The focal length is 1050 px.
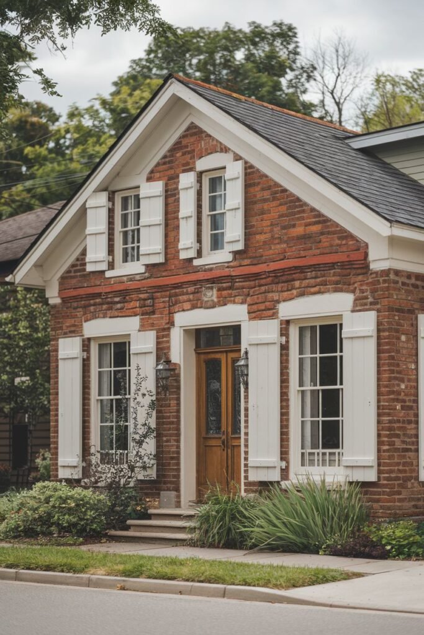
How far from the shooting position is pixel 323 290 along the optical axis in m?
14.1

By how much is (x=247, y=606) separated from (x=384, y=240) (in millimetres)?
5697

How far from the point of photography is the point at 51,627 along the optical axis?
28.3ft

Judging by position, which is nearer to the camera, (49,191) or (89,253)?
(89,253)

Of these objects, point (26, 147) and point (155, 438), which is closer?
point (155, 438)

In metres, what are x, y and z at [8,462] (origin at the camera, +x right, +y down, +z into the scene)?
(-4.47, 3.20, 23.08)

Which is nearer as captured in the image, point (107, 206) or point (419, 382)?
point (419, 382)

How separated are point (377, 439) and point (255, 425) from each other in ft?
6.38

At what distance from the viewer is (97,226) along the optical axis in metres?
17.0

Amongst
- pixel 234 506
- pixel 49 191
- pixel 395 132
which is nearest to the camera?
pixel 234 506

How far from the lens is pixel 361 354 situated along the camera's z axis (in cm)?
1361

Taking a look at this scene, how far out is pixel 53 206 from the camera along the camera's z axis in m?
26.9

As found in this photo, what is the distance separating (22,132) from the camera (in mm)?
43500

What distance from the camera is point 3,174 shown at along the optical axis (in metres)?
43.4

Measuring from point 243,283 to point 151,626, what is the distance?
7.33 meters

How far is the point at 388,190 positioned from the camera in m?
14.9

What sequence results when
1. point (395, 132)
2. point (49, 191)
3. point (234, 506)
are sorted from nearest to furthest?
point (234, 506) → point (395, 132) → point (49, 191)

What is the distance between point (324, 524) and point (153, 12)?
361 inches

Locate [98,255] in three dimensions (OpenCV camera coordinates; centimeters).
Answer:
(-184, -100, 1700)

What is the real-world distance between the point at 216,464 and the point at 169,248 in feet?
11.1

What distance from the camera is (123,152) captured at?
54.2ft

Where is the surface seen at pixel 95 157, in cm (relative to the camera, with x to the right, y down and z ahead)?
(-423, -579, 3803)

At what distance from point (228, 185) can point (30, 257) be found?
13.6 ft
